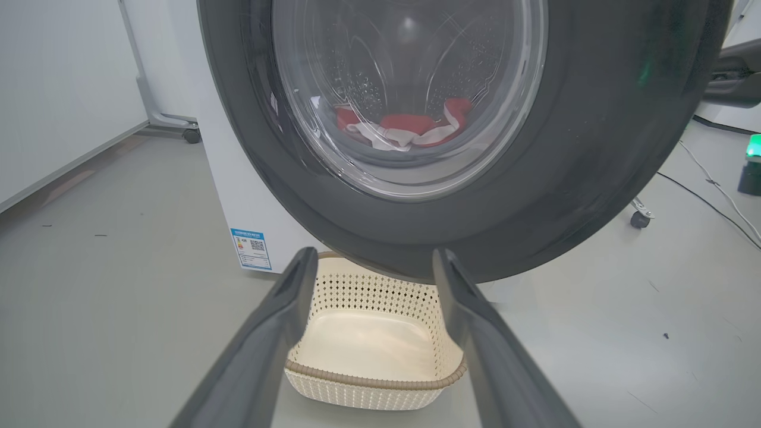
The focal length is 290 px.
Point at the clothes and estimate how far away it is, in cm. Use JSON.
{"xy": [411, 124], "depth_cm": 46.1}
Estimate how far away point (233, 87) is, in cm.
35.9
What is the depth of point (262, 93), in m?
0.370
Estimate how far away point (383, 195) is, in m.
0.432
